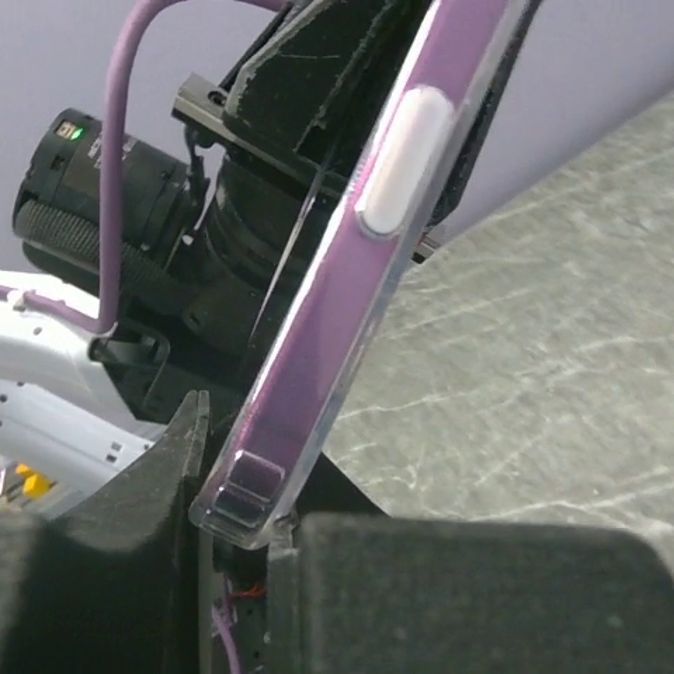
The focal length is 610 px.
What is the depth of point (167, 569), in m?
0.069
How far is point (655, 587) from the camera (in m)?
0.031
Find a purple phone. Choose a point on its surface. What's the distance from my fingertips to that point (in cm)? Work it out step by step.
Where the fingertips would meet: at (250, 410), depth ≈ 14.9 cm
Purple phone: at (466, 28), depth ≈ 7.8 cm
Forward = object depth - fingertip depth = 7.8 - 14.9 = -7.1 cm
Right of the fingertips ≈ 3.1 cm
Down from the fingertips ≈ -5.8 cm
Total distance = sqrt(forward^2 + right^2 + down^2) = sqrt((-7.1)^2 + 3.1^2 + (-5.8)^2) = 9.7 cm
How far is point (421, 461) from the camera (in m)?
0.565
